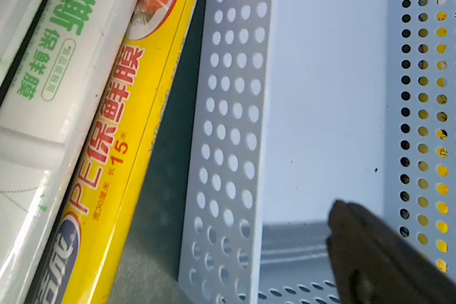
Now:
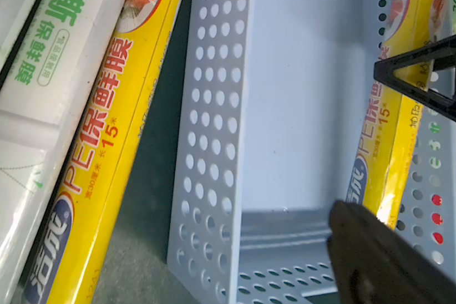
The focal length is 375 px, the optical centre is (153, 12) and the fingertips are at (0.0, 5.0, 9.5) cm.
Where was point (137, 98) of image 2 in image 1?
[149, 111]
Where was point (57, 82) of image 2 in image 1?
[62, 97]
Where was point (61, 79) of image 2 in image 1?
[66, 93]
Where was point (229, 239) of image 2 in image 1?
[248, 262]
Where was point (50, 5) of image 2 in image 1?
[55, 12]
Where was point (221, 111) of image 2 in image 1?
[238, 124]
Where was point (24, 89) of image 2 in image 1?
[26, 104]
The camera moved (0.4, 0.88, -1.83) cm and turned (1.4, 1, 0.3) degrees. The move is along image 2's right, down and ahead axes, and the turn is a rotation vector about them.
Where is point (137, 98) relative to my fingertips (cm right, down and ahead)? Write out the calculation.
Match in image 1: (149, 111)
Lens distortion: small
Without the rotation = (149, 111) rotated by (-1.4, -1, -0.3) degrees = (143, 121)
Shift in y = 121 - 98 = 23 px
Pixels from centre = 121 - 12 = 109 px
Depth = (focal length * move down - pixels from centre * move ahead) / shift = (375 * 0.88 - 109 * (-1.83)) / 23 = (330 - (-199.47)) / 23 = 529.47 / 23 = 23.0 cm
Right of the camera ~ -1.0 cm
Down from the camera ~ 5.0 cm
Offset = (right, down, depth) - fingertips = (-1.0, 5.0, 23.0) - (0.0, 5.0, 9.5) = (-1.0, 0.0, 13.5) cm
Would closing now pinch that exact spot? no
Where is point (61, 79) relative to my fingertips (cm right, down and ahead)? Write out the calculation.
Match in image 1: (66, 93)
Lens distortion: small
Without the rotation = (66, 93) rotated by (-1.4, -1, -0.3) degrees = (59, 103)
Shift in y = 103 - 79 = 24 px
Pixels from centre = 103 - 12 = 91 px
Depth = (focal length * move down - pixels from centre * move ahead) / shift = (375 * 0.88 - 91 * (-1.83)) / 24 = (330 - (-166.53)) / 24 = 496.53 / 24 = 20.7 cm
Right of the camera ~ -5.1 cm
Down from the camera ~ 3.5 cm
Offset = (right, down, depth) - fingertips = (-5.1, 3.5, 20.7) - (0.0, 5.0, 9.5) = (-5.1, -1.5, 11.2) cm
Would closing now pinch that exact spot? no
